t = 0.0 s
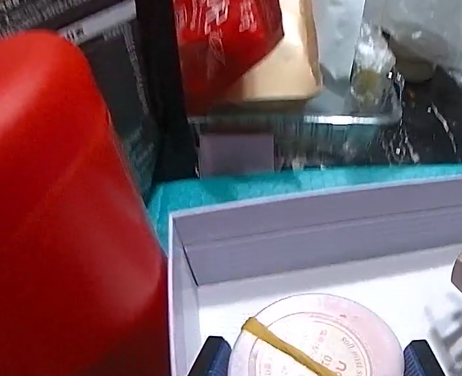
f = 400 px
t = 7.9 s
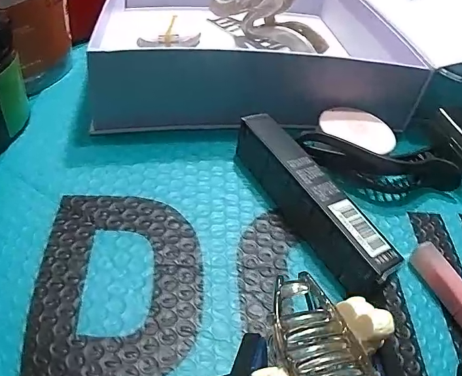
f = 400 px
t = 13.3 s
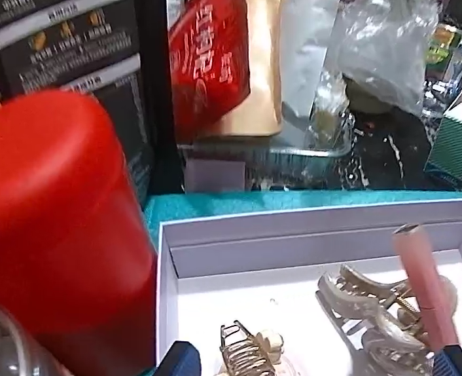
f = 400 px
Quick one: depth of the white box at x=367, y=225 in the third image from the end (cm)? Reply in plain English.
Depth: 18.7 cm.
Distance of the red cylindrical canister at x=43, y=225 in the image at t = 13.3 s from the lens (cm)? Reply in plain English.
14.1 cm from the camera.
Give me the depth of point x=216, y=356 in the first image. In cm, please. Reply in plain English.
Its depth is about 10.4 cm.
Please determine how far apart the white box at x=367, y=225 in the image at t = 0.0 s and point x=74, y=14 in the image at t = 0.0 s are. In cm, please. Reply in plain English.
Approximately 17.5 cm.
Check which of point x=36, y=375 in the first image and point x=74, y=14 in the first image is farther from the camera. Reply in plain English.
Point x=74, y=14 in the first image is the farther one.
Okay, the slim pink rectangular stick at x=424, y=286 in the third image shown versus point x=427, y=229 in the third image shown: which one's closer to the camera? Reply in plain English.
That's the slim pink rectangular stick at x=424, y=286 in the third image shown.
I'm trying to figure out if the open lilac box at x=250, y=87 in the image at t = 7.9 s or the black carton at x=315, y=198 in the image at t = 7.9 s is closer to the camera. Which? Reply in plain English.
The black carton, I think.
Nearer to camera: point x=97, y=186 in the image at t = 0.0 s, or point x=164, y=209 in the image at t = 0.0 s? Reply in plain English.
Point x=97, y=186 in the image at t = 0.0 s.
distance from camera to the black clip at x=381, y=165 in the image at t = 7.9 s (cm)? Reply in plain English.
Somewhere near 21.5 cm.
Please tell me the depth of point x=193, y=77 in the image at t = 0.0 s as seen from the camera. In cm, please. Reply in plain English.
About 24.0 cm.
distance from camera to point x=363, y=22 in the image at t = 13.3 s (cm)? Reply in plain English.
Roughly 28.7 cm from the viewpoint.
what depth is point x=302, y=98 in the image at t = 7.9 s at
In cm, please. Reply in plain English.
The depth is 25.0 cm.
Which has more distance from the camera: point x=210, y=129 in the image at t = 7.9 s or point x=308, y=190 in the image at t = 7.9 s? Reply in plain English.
Point x=210, y=129 in the image at t = 7.9 s sits farther back.
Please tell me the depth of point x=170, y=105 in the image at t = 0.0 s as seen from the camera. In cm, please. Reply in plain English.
Roughly 23.5 cm.
